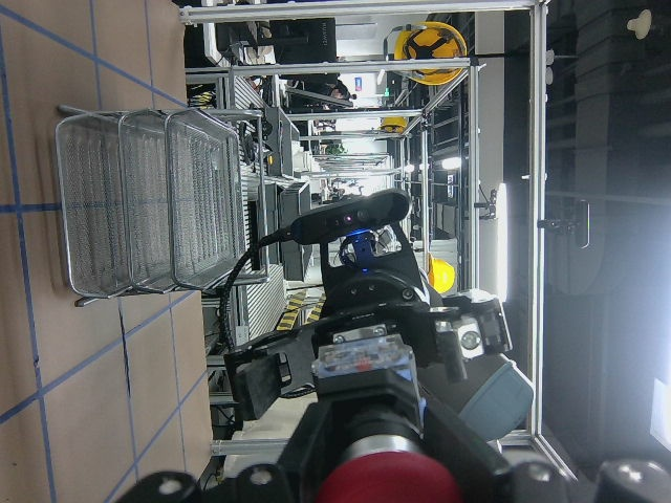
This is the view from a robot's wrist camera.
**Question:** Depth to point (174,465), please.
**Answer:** 106cm

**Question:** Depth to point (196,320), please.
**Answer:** 126cm

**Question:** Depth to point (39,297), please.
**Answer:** 63cm

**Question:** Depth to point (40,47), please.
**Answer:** 66cm

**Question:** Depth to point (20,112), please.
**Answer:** 62cm

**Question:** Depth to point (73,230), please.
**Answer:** 70cm

